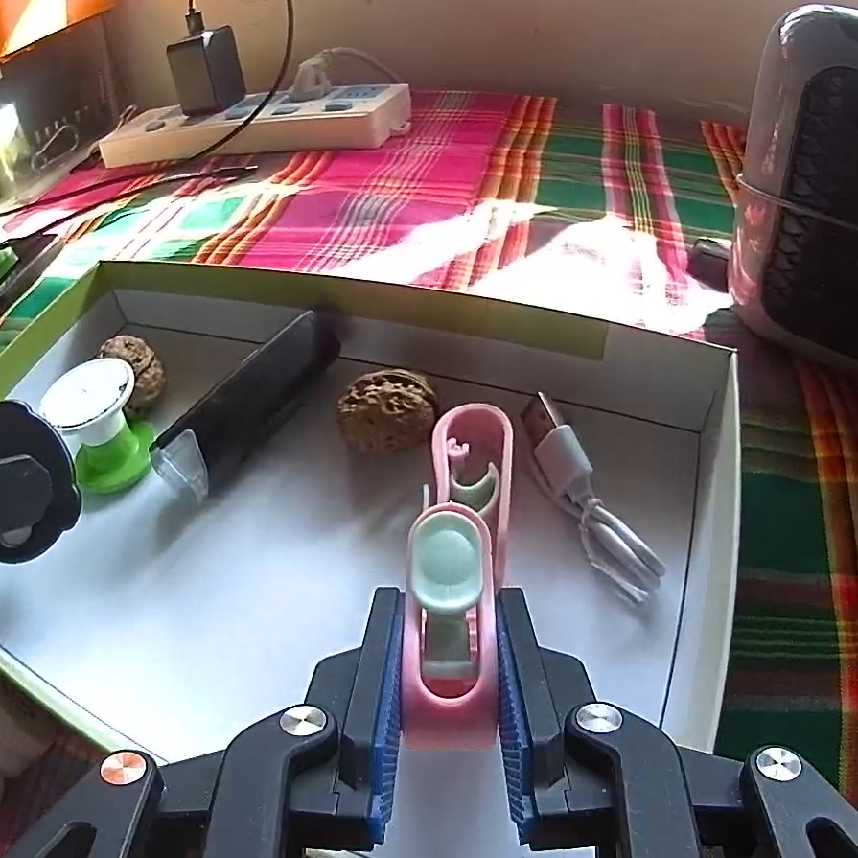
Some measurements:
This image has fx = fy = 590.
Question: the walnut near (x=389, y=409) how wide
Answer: around 28 millimetres

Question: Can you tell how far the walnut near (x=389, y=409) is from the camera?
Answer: around 160 millimetres

